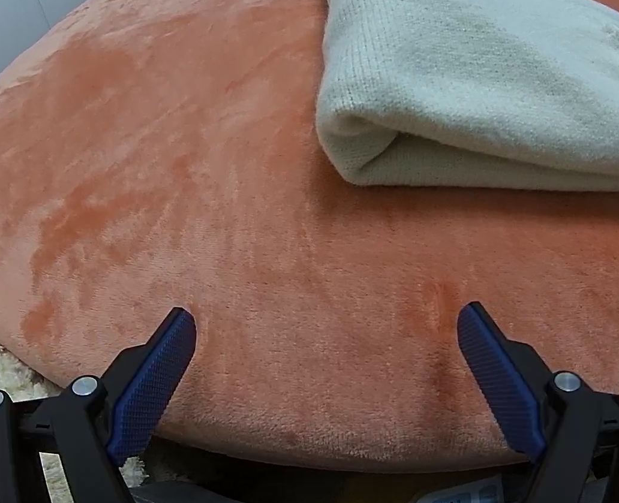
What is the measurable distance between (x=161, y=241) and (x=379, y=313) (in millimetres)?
100

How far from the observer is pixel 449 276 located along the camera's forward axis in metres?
0.139

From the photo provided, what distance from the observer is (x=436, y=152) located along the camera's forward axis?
147mm

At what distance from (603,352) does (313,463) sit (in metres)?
0.124

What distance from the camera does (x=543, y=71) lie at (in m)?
0.125

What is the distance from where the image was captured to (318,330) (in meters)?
0.134

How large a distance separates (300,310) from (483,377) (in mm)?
72

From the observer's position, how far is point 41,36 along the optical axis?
0.848m

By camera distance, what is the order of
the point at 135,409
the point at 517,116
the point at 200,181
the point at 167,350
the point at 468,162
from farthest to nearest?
the point at 200,181, the point at 468,162, the point at 517,116, the point at 167,350, the point at 135,409

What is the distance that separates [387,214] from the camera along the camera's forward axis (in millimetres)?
157

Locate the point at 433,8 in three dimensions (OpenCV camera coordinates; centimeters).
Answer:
(5.7, -11.1, 13.4)

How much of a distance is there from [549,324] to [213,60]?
0.274 metres

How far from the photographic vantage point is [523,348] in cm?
8.2

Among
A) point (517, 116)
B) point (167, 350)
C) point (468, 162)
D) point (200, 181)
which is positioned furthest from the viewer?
point (200, 181)

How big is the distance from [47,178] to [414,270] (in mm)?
221

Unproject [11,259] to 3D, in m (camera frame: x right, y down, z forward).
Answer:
(-0.169, 0.011, 0.158)

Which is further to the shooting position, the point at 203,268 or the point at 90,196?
the point at 90,196

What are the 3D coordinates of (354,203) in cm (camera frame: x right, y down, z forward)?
(2.0, -2.1, 16.2)

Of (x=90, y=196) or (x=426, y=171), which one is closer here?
(x=426, y=171)

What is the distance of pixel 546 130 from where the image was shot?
4.86 inches

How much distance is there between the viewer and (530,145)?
0.127 metres

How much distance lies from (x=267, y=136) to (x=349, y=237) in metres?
0.077
